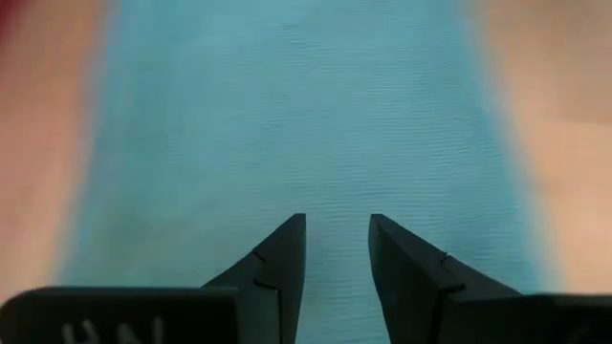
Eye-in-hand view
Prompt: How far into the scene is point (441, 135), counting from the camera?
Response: 15.2 centimetres.

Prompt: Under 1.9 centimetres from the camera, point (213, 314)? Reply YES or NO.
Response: NO.

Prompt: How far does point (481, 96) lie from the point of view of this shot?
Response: 15.9 centimetres.

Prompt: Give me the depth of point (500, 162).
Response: 14.7 centimetres.

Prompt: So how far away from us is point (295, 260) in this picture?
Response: 8.1 centimetres.

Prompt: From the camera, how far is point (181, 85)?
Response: 16.0 centimetres.

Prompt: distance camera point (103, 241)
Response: 13.3 centimetres.

